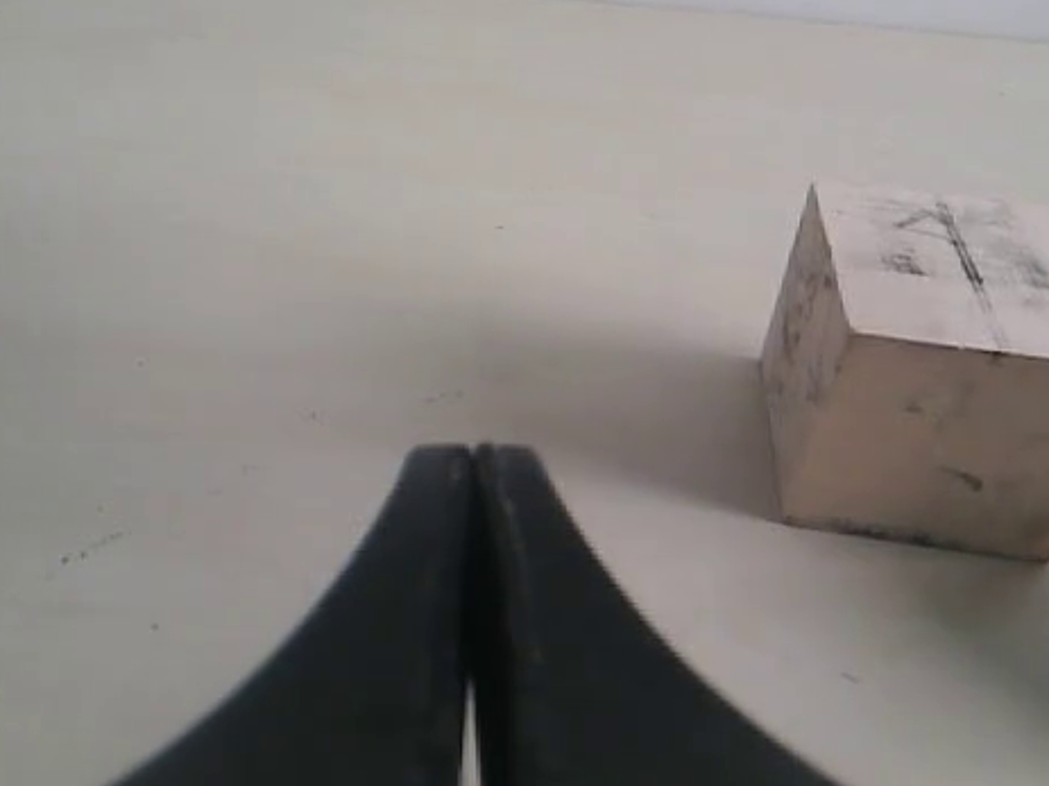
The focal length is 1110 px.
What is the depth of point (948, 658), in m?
0.302
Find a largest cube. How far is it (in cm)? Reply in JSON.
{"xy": [941, 374], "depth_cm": 29.9}
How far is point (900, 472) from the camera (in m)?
0.319
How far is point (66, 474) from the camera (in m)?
0.342
